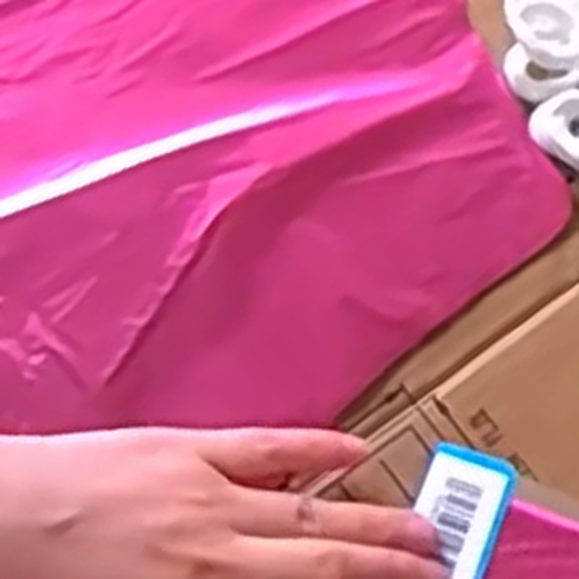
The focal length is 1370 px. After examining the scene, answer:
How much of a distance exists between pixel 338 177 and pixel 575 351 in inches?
4.01

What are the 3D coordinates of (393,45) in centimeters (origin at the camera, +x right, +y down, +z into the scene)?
(3.8, -8.9, 49.7)

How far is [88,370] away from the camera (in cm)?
46.5

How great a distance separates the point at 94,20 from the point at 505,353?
7.53 inches

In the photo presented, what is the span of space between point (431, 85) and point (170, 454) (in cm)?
16.5

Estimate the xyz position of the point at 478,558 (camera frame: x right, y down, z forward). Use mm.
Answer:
(61, 86, 445)

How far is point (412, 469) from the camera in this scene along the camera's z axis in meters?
0.464

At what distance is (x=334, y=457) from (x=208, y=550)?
57 millimetres

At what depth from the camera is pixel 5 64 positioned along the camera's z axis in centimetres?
49.7

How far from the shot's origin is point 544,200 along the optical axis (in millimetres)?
485

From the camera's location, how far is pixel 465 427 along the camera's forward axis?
0.468 m

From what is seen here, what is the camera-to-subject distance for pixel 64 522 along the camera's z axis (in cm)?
40.8

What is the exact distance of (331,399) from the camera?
46.8cm

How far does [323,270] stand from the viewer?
1.558ft

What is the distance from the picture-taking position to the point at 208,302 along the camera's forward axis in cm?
47.0

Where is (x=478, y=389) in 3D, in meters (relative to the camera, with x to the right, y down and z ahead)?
(0.064, 0.034, 0.471)

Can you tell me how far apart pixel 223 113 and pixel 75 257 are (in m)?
0.074
